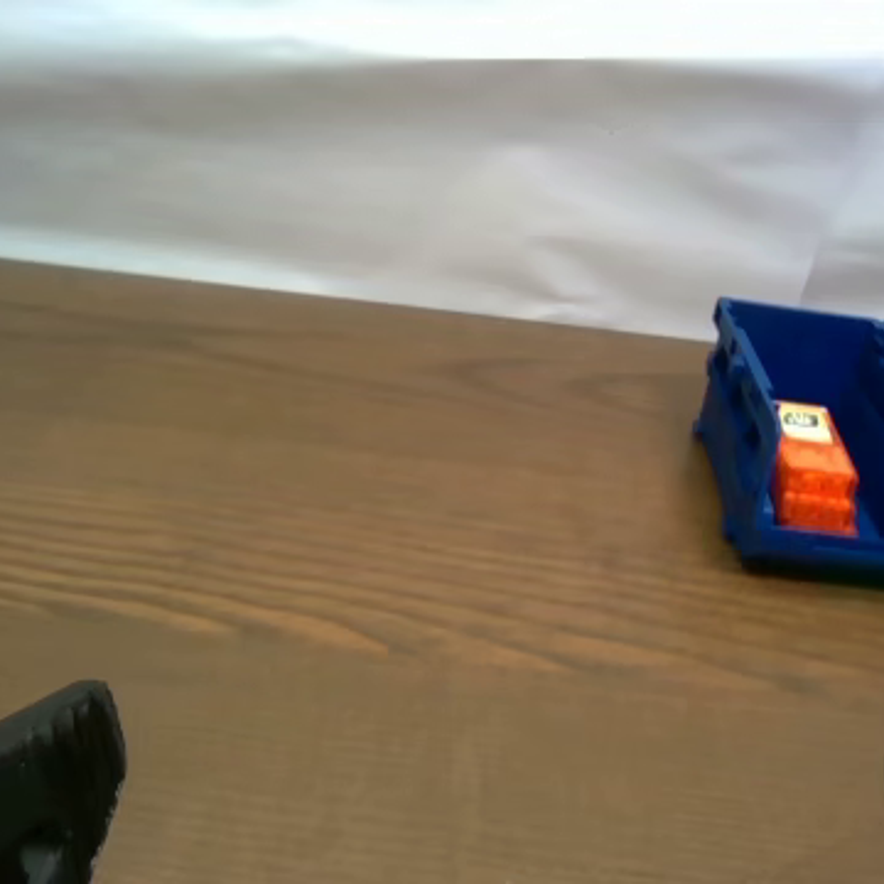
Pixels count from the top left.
I need to line up with the orange pack. How far sideways? Measure in millimetres.
About 143 mm to the right, I think.
What is the remaining forward travel for the fingers to reach the orange pack? Measure in millimetres.
About 285 mm, forward only.
